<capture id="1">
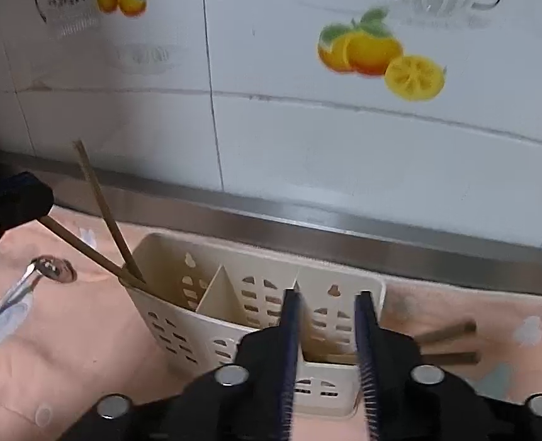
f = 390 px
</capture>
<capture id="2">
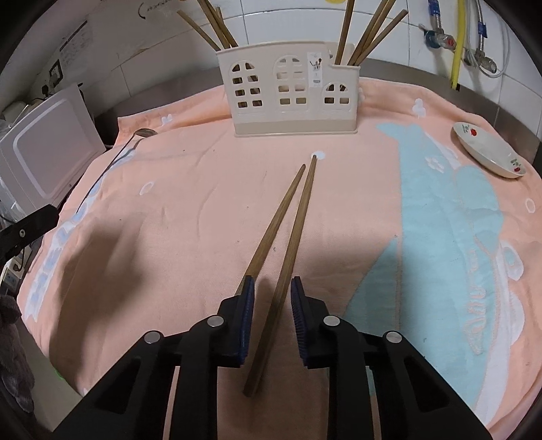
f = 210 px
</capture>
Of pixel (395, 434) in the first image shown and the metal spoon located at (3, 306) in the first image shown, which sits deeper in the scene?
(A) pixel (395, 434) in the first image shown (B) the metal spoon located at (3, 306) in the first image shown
(B) the metal spoon located at (3, 306) in the first image shown
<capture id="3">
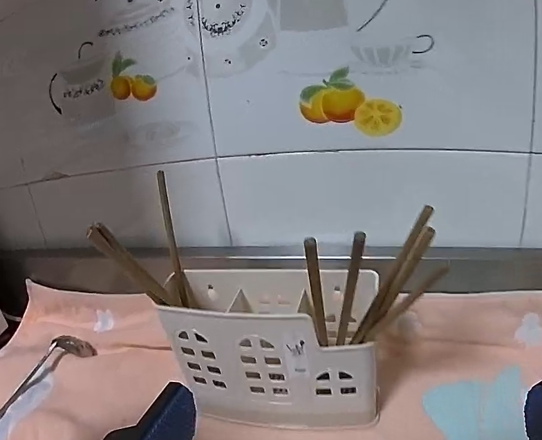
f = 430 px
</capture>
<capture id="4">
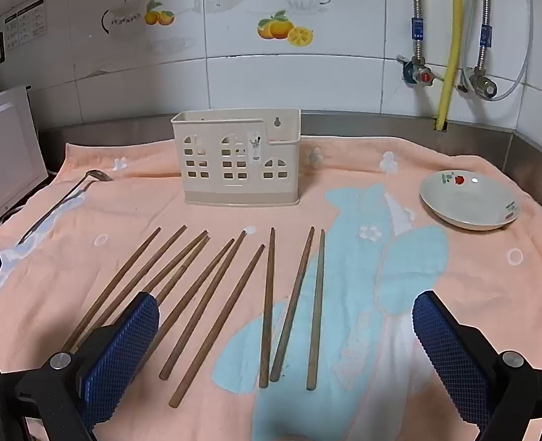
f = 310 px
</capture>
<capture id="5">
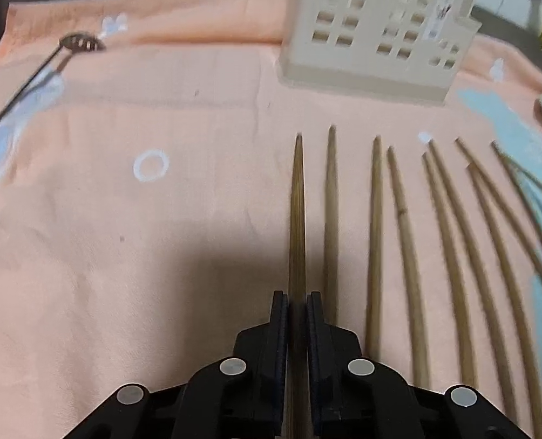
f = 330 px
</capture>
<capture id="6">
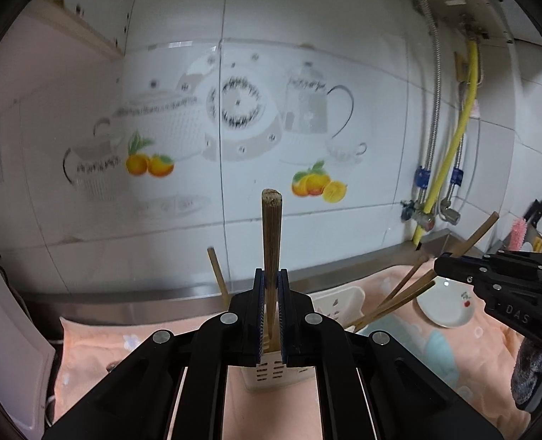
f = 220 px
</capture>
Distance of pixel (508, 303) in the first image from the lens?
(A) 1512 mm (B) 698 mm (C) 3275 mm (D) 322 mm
(D) 322 mm
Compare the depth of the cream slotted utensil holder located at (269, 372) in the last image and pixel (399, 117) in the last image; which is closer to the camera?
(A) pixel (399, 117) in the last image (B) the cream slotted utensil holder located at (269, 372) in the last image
(B) the cream slotted utensil holder located at (269, 372) in the last image
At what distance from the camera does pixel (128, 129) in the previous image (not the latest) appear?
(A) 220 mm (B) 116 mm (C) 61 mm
(A) 220 mm
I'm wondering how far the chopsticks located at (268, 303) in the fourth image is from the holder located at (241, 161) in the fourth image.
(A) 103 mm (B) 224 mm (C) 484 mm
(B) 224 mm
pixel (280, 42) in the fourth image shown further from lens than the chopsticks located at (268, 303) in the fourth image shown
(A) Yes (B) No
(A) Yes
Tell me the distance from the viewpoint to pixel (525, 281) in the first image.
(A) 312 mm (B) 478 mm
(A) 312 mm
